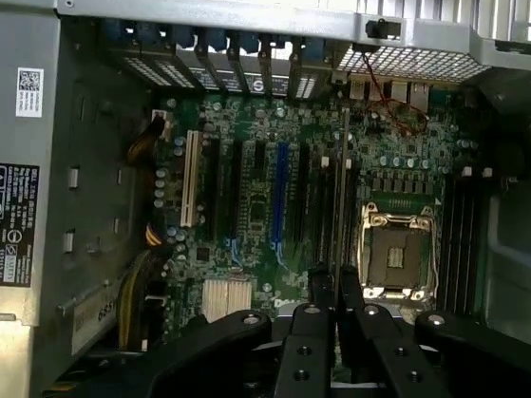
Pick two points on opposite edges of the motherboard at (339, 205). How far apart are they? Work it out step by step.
Physical size ≈ 27.1 cm
Endpoints: (157, 218), (442, 198)
Size in pixels = √((442 − 157)² + (218 − 198)²) = 286 px
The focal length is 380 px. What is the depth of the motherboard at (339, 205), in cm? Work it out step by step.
Distance from the camera = focal length × physical size ÷ size in pixels = 380 × 27.1 ÷ 286 = 36.0 cm
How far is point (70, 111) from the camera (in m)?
0.212
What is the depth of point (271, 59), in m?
0.244
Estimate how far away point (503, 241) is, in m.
0.346
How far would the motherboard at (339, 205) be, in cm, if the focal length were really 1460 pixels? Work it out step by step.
Distance from the camera = focal length × physical size ÷ size in pixels = 1460 × 27.1 ÷ 286 = 138.3 cm
